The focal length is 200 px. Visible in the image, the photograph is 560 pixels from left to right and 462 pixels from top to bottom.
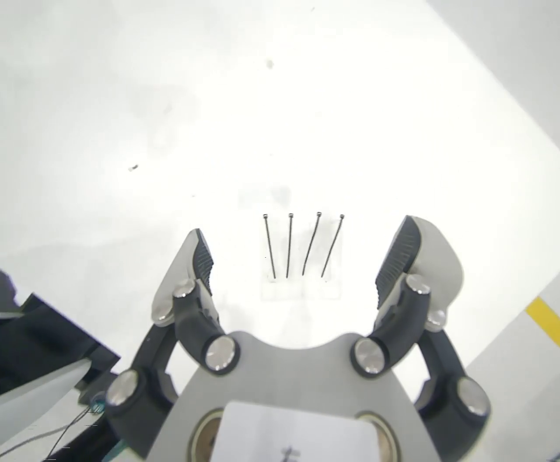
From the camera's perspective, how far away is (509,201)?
0.265 meters

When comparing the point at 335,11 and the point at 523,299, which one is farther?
the point at 523,299

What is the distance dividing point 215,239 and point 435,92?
1.123 feet

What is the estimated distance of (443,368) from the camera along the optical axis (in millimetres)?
65

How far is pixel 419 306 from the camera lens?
69mm

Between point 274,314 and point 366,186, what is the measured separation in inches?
8.43

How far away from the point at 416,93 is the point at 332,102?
0.109 meters

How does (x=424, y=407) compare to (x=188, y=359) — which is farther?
(x=188, y=359)

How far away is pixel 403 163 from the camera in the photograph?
258 millimetres

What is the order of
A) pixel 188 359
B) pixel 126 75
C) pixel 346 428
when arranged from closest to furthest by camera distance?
pixel 346 428
pixel 126 75
pixel 188 359

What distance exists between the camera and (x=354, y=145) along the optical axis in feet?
0.832

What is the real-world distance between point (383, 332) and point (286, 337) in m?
0.246

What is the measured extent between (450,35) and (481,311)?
0.372 meters

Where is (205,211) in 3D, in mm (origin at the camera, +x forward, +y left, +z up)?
(250, 118, 6)

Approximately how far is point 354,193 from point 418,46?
201 mm

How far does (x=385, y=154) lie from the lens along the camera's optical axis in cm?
25.6

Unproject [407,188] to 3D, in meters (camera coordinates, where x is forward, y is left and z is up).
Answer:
(0.261, -0.149, 0.037)

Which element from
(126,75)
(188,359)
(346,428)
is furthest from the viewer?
(188,359)

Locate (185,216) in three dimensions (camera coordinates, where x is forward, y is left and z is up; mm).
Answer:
(249, 143, -1)

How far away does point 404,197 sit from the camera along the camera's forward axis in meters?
0.261

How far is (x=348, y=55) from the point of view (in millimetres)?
245

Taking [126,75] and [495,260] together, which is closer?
[126,75]

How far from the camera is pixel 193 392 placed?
0.052 m
